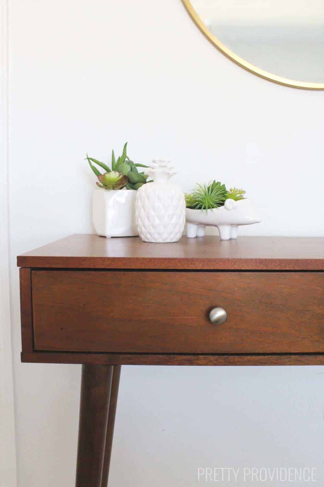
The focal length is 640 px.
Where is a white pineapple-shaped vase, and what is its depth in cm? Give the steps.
Pixel: (160, 206)
Opposite edges: (160, 160), (161, 242)
Size in pixels = √((161 − 160)² + (242 − 160)²) = 82 px
Physical size ≈ 16.0 cm
Distance from the camera = focal length × physical size / size in pixels = 640 × 16.0 / 82 = 124.9 cm
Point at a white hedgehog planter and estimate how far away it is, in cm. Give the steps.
Pixel: (221, 218)
Opposite edges: (187, 224), (255, 214)
Size in pixels = √((255 − 187)² + (224 − 214)²) = 69 px
Physical size ≈ 13.9 cm
Distance from the camera = focal length × physical size / size in pixels = 640 × 13.9 / 69 = 128.9 cm
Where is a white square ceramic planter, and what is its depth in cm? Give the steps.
Pixel: (114, 212)
Opposite edges: (106, 189), (123, 236)
Size in pixels = √((123 − 106)² + (236 − 189)²) = 50 px
Physical size ≈ 10.5 cm
Distance from the camera = focal length × physical size / size in pixels = 640 × 10.5 / 50 = 134.4 cm
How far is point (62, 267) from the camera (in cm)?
106.8
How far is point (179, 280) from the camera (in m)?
1.072
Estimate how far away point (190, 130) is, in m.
1.498
